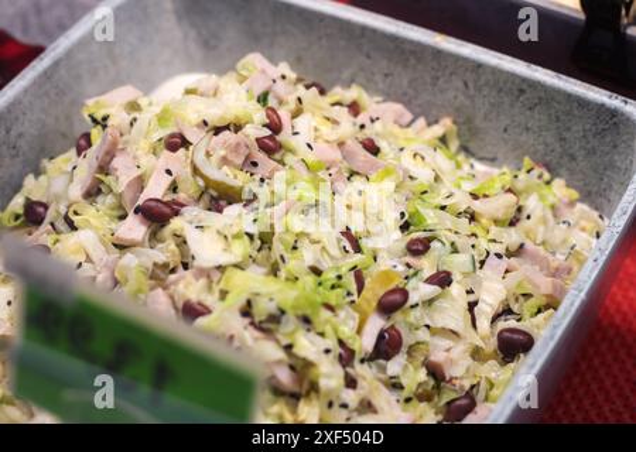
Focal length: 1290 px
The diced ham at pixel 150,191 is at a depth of 51.5 cm.
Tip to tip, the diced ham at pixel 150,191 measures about 4.2 cm.
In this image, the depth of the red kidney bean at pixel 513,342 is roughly 49.1 cm.
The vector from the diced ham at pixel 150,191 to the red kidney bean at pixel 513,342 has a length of 15.5 cm.
